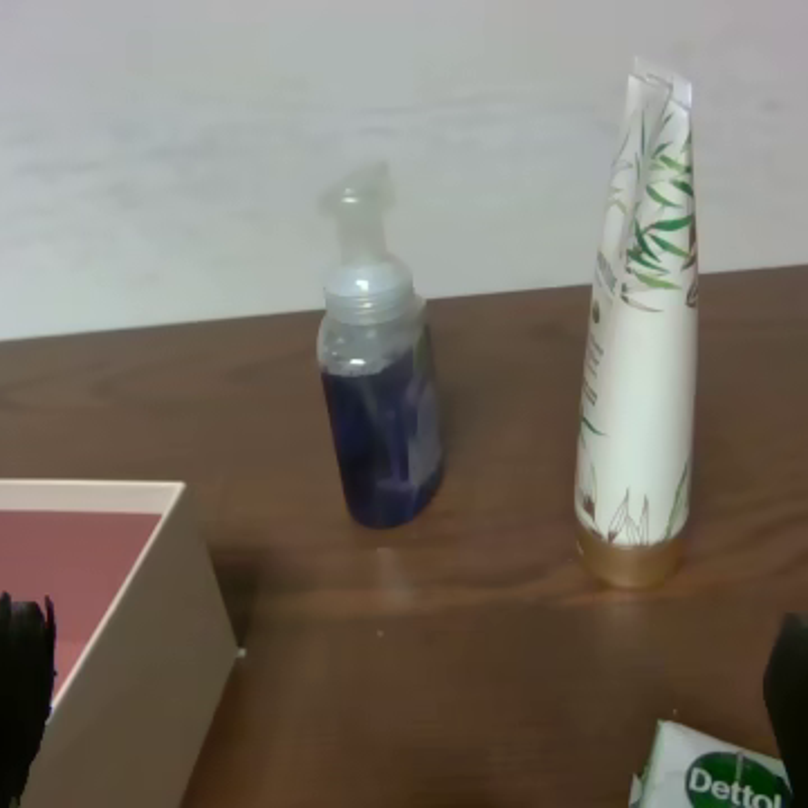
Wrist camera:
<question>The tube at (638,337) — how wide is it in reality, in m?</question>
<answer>0.040 metres</answer>
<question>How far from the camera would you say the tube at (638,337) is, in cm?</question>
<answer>26.1 centimetres</answer>
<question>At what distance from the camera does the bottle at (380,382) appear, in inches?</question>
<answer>13.0 inches</answer>
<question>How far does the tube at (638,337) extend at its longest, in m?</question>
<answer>0.207 metres</answer>
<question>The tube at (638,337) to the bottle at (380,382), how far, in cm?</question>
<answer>11.9 centimetres</answer>
